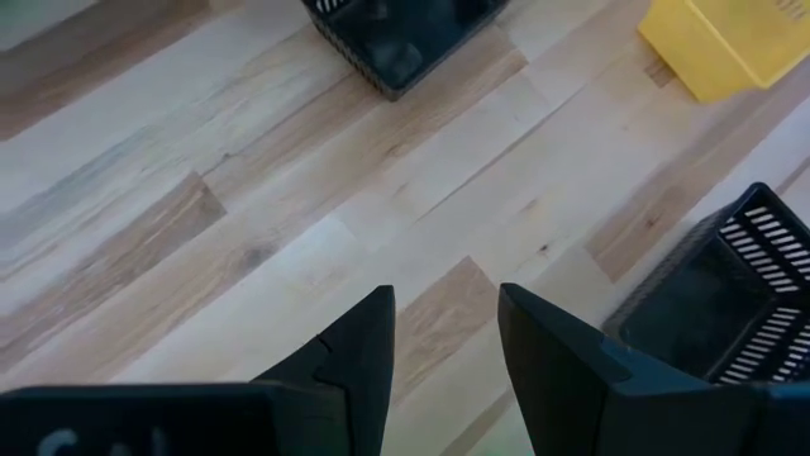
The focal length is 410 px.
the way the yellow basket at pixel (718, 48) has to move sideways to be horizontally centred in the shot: left.
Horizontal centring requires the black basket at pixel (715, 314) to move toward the left.
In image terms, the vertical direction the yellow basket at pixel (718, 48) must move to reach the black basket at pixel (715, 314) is down.
